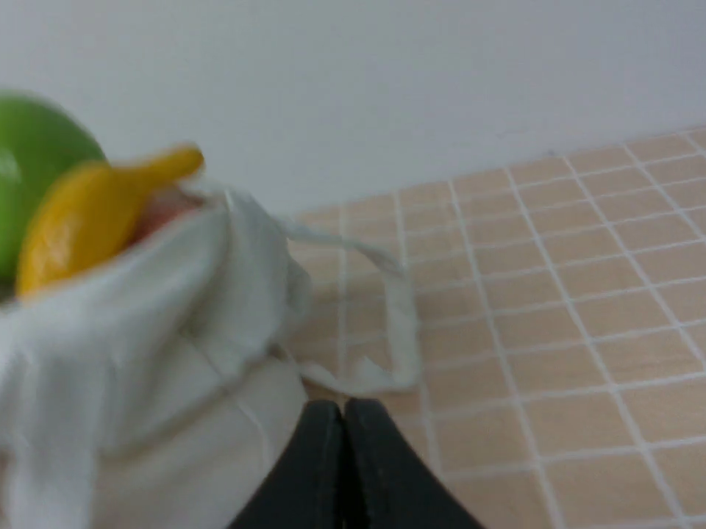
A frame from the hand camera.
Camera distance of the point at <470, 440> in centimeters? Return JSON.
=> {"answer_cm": 34.3}
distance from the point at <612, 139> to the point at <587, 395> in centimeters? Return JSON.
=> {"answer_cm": 29.7}
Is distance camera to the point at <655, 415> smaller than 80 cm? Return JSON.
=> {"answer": true}
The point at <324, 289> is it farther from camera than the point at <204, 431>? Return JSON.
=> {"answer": true}
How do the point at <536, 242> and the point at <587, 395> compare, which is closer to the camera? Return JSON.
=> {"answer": "point at <587, 395>"}
